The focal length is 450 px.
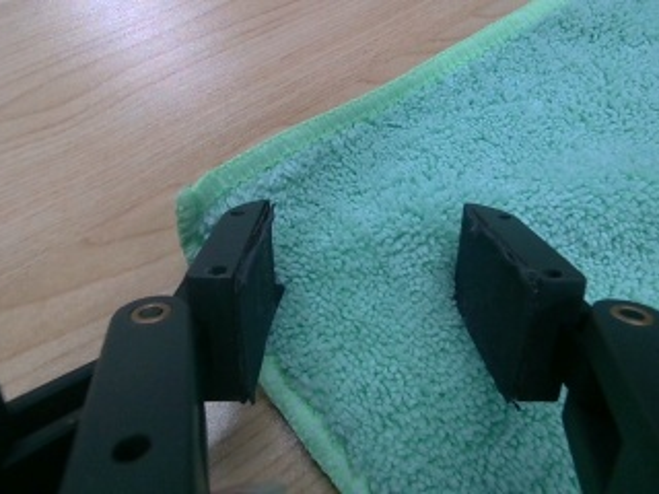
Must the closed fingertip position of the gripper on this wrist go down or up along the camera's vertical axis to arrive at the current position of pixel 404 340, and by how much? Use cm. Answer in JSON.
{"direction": "down", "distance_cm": 2.4}

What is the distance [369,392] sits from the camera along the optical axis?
0.09 m

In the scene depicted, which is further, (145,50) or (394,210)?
(145,50)

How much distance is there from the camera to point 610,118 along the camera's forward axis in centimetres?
12.8

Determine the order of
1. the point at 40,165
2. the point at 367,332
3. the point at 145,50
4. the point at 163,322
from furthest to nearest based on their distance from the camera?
the point at 145,50 > the point at 40,165 > the point at 367,332 > the point at 163,322

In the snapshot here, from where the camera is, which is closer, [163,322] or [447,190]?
[163,322]

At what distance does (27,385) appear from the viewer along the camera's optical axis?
0.10m

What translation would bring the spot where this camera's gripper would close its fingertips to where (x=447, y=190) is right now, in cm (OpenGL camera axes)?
(2.2, 0.9, -0.2)

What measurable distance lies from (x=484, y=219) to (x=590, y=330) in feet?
0.10

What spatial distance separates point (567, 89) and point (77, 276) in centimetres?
14.7

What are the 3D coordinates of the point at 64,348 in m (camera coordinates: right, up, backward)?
(-0.060, -0.023, -0.102)

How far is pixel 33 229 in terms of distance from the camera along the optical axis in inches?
4.56

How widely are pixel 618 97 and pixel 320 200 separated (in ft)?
0.33

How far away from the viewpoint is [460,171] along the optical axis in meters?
0.11

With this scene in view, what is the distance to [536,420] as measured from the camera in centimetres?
8.6

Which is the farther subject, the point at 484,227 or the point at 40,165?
the point at 40,165

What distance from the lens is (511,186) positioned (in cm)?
11.1

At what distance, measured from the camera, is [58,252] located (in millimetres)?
113

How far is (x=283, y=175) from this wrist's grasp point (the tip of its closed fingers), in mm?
22

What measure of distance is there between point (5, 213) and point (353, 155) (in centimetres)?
9.2

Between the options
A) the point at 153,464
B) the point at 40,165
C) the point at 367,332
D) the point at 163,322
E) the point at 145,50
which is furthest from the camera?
the point at 145,50

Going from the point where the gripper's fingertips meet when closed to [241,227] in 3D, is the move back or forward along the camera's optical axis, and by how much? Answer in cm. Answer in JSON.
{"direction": "back", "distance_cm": 2.0}

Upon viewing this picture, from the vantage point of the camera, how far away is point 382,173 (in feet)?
0.37

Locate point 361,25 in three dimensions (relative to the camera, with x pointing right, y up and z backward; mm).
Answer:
(11, 77, -154)

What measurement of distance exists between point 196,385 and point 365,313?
4.5 centimetres

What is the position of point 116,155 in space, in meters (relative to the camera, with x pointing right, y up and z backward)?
(-0.060, 0.026, -0.127)
